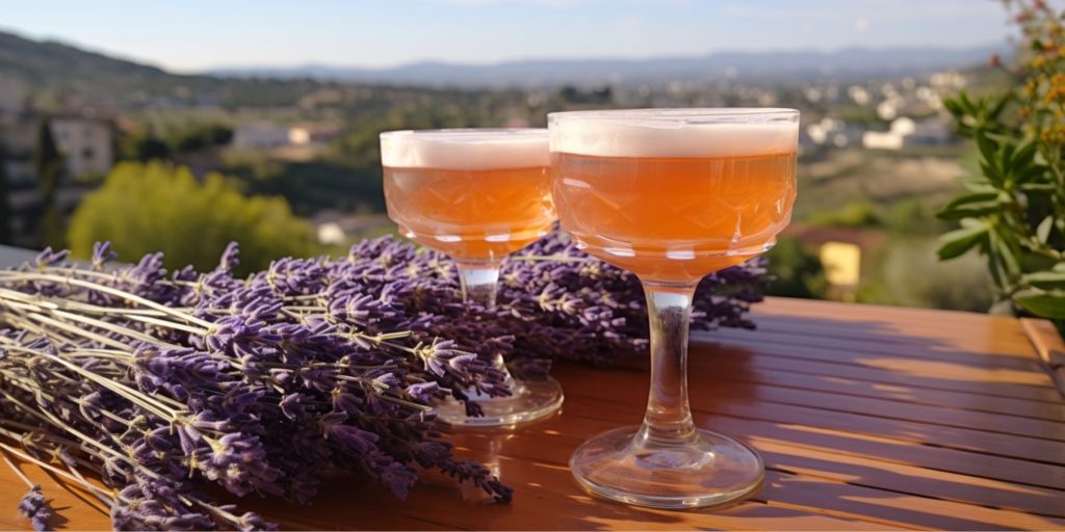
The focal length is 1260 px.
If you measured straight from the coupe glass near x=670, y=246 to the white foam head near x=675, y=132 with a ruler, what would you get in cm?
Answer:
4.3 centimetres.
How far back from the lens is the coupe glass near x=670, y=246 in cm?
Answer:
46.5 centimetres.
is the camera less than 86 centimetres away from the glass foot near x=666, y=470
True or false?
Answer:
True.
